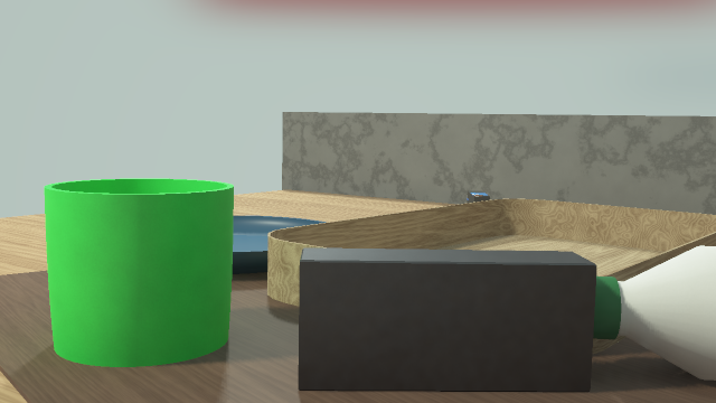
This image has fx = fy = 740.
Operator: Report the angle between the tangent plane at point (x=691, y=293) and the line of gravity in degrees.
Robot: 28
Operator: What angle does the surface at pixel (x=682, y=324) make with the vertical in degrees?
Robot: 1
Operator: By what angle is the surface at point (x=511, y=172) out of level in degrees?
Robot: 90
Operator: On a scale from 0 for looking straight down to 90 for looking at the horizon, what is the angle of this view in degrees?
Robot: 84
